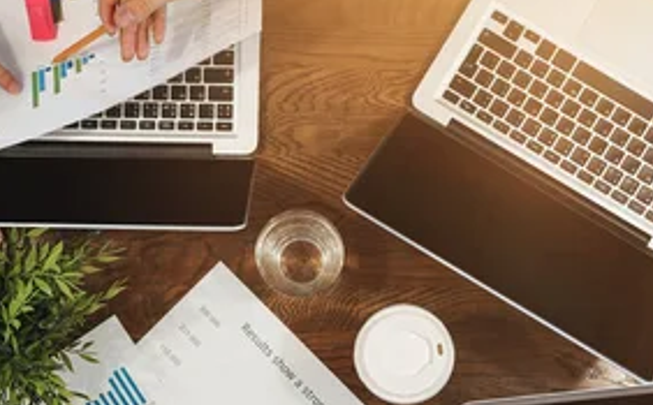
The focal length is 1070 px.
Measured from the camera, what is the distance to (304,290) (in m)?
1.36

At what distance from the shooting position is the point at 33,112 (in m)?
1.30

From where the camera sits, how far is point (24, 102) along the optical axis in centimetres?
131

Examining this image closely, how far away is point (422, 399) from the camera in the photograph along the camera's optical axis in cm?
134

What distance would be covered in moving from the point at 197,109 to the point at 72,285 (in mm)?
270

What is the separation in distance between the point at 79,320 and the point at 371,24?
54 cm

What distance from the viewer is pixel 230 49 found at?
4.45 ft

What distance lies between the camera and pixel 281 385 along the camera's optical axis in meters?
1.34

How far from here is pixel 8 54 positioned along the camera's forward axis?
132cm

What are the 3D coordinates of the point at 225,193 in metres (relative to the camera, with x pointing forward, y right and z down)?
(1.32, -0.12, -0.01)

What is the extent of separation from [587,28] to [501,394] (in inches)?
18.4

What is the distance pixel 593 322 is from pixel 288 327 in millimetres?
374

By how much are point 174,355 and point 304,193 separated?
26cm

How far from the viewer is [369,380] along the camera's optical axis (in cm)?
134

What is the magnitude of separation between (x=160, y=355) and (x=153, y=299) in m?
0.07

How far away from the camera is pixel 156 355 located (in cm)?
134

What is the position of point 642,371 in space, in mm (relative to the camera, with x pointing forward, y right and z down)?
(1269, 373, 200)

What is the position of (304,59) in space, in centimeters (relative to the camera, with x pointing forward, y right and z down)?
(141, -3, -19)
